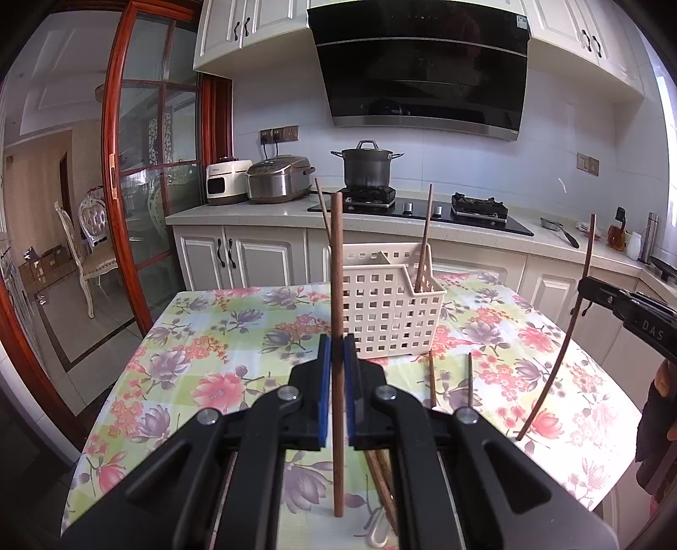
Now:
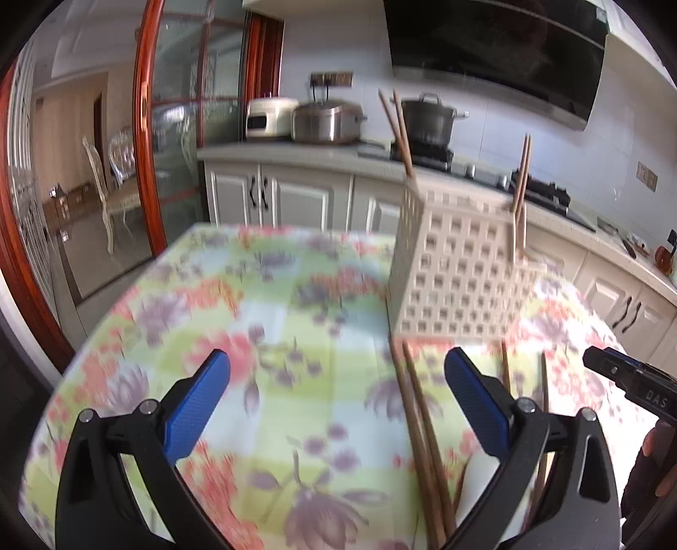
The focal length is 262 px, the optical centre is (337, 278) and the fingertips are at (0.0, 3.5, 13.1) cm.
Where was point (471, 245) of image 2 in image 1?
[375, 290]
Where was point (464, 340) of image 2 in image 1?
[395, 354]
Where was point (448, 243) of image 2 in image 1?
[358, 293]
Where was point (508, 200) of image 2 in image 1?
[419, 244]
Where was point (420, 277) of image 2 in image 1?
[345, 318]
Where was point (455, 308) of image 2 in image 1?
[378, 334]
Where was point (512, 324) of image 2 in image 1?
[435, 336]
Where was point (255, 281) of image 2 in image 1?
[235, 334]
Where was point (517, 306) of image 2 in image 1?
[429, 324]
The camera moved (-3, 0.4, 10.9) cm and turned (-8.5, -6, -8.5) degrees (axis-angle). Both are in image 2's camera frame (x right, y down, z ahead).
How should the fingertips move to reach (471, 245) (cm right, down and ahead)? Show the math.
In image 1: (375, 290)
Lens distortion: too large to triangulate
Estimated depth ≈ 19.2 cm
Right of the camera ≈ 10.9 cm
Down from the camera ≈ -2.7 cm
Offset = (right, down, depth) - fingertips = (10.9, -2.7, 19.2) - (0.0, 3.5, 13.1) = (10.9, -6.2, 6.1) cm
If I closed now, would that point be between the fingertips? no
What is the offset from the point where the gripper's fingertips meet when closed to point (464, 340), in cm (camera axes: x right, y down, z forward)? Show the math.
In image 1: (395, 354)
Lens distortion: too large to triangulate
Estimated depth ≈ 25.5 cm
Right of the camera ≈ 13.9 cm
Down from the camera ≈ 6.7 cm
Offset = (right, down, depth) - fingertips = (13.9, 6.7, 25.5) - (0.0, 3.5, 13.1) = (13.9, 3.2, 12.4) cm
If I closed now, would that point be between the fingertips? no
